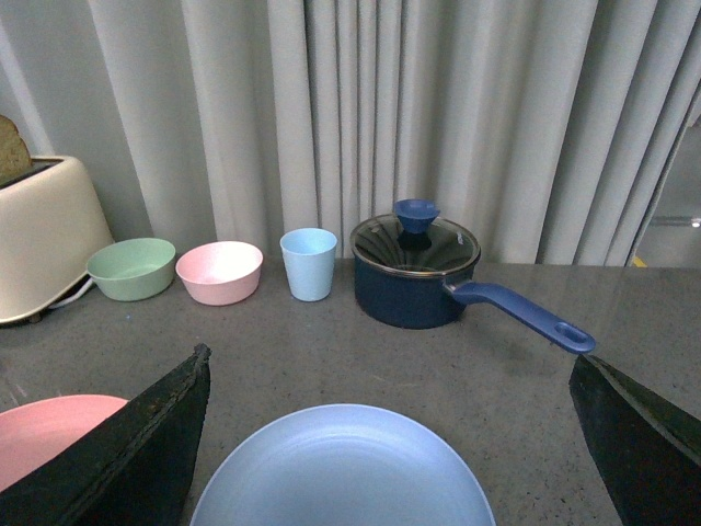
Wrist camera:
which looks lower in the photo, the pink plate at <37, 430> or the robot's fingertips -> the pink plate at <37, 430>
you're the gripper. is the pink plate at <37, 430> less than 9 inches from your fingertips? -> no
